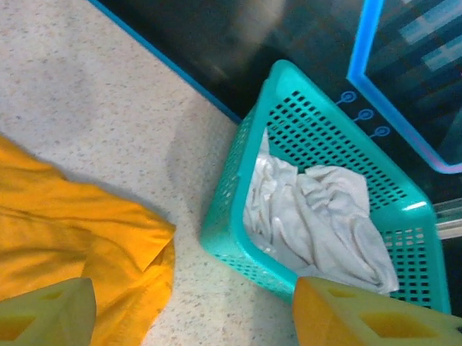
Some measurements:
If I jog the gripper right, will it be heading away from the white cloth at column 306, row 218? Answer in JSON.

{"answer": false}

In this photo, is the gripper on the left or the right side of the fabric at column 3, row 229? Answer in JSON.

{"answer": "right"}

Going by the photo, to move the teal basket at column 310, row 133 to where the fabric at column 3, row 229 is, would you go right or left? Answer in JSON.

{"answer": "left"}

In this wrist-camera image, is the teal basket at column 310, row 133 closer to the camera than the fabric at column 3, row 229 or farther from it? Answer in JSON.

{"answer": "farther"}

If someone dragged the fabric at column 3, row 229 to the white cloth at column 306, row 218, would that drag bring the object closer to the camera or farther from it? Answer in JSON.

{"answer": "farther"}

